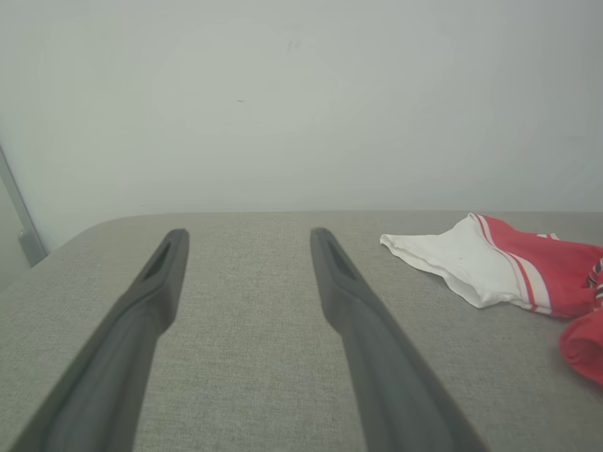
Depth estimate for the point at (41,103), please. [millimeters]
About 589 millimeters from the camera.

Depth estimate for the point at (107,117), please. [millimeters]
About 606 millimeters from the camera.

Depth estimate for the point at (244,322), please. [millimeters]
About 280 millimeters from the camera.

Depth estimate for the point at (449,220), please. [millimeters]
About 463 millimeters from the camera.

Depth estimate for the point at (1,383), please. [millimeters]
About 222 millimeters from the camera.

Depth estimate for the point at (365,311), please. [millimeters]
About 73 millimeters from the camera.

